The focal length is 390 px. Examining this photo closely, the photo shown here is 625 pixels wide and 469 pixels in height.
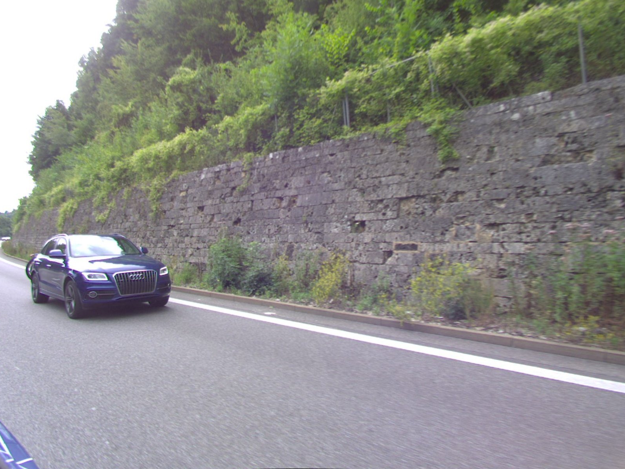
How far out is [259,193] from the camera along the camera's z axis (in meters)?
11.1

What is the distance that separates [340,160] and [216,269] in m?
4.52

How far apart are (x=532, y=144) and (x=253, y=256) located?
638cm

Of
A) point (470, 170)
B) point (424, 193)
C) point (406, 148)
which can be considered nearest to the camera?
point (470, 170)

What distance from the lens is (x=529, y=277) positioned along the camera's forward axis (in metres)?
6.18

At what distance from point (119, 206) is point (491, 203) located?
55.4 ft

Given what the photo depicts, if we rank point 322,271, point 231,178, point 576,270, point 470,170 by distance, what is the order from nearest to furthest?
point 576,270
point 470,170
point 322,271
point 231,178

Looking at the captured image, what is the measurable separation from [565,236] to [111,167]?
2117 centimetres

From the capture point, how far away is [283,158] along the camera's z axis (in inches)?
423

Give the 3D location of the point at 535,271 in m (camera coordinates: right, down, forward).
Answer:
(3.27, 0.53, 5.81)

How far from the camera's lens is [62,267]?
853 centimetres

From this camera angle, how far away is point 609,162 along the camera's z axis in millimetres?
5883

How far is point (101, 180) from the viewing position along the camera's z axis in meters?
21.9

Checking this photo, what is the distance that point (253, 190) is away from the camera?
11230 mm

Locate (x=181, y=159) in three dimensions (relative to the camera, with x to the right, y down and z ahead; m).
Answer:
(-5.96, -3.29, 17.51)

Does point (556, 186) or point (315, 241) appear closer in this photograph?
point (556, 186)

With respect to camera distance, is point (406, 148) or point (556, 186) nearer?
point (556, 186)

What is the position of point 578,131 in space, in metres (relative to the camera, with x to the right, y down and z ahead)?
(4.18, -1.58, 6.24)

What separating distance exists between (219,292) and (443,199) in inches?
226

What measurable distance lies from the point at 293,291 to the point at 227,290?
1822 mm

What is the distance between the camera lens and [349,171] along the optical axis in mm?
9031

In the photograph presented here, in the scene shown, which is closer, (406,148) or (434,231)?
(434,231)

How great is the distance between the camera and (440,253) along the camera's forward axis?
284 inches
